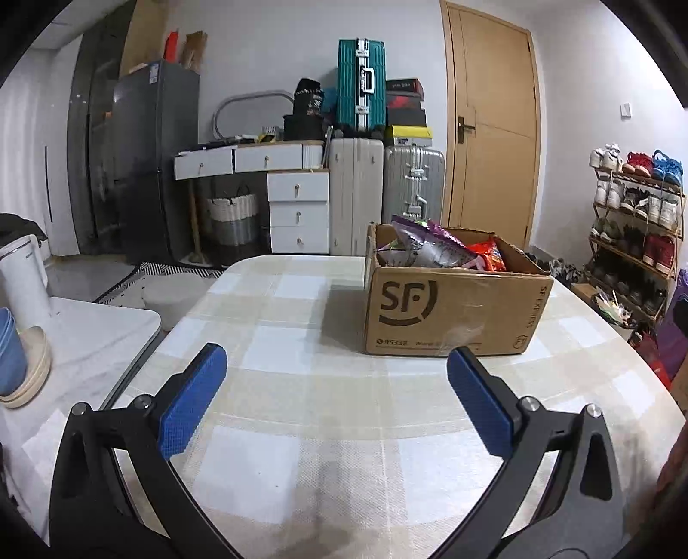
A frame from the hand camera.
Input: Give me the range from the camera to the beige checked cloth seen at (301, 387). Roughly is fine.
Output: 0.27 meters
Input: Give me the range from the camera to pixel (466, 143). Roughly is fine.
Output: 1.93 meters
Input: Give me the range from the camera to the open cardboard SF box seen at (452, 310). Roughly is fine.
Output: 0.27 meters
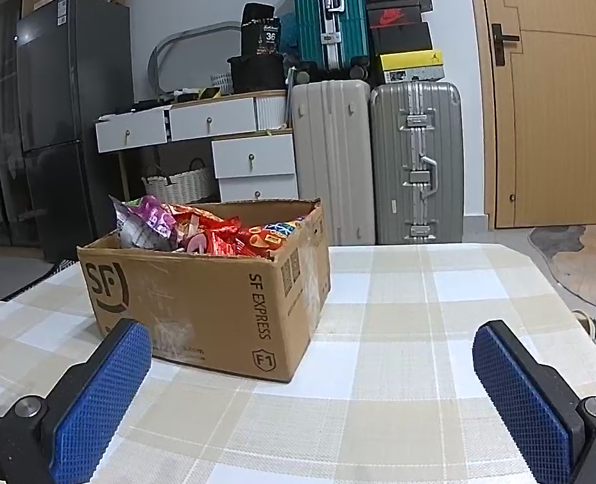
Input: Give me the range from the camera to pixel (102, 198). Roughly is fine.
Output: 2.21 meters
Input: Give me the range from the camera to pixel (305, 131). Roughly is fine.
Output: 1.67 meters
Input: Give me the range from the camera to pixel (587, 48). Roughly is fine.
Output: 1.63 meters
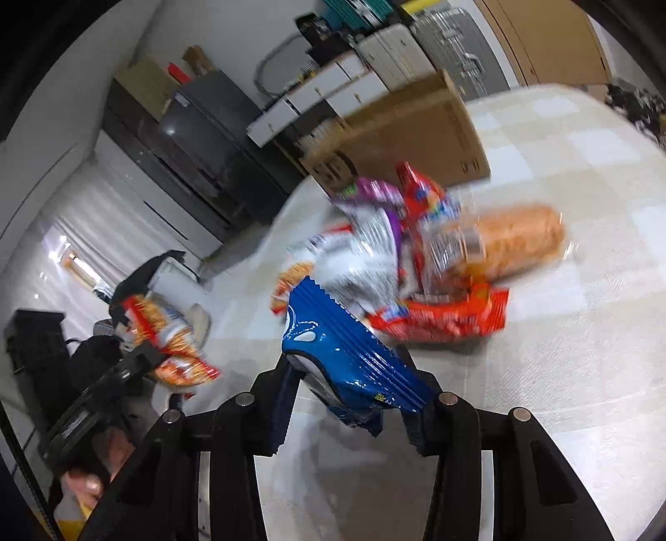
Input: Give me the range from the camera to the red packet seen at (441, 321). Roughly is fine.
Output: 0.15 meters
Input: Give me the range from the camera to the blue snack packet seen at (346, 354). Roughly is fine.
Output: 0.09 meters
Input: Give me the range from the camera to pixel (180, 298). Roughly is fine.
Output: 0.93 meters
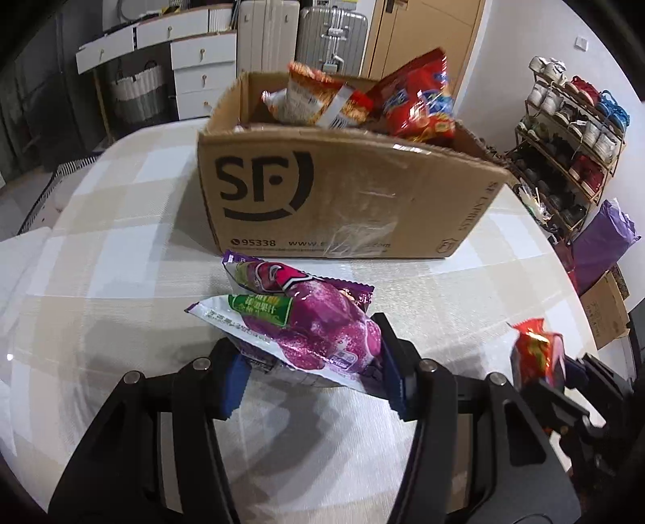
Input: Give me the range from the camera to the red chip bag seen at (419, 100). Roughly is fine.
Output: 0.18 meters
Input: Give me the range from the camera to the purple snack packet seen at (318, 322). Roughly is fine.
Output: 0.09 meters
Input: Give me the range from the camera to the open cardboard box seen at (343, 193). Roughly is fine.
Output: 0.18 meters
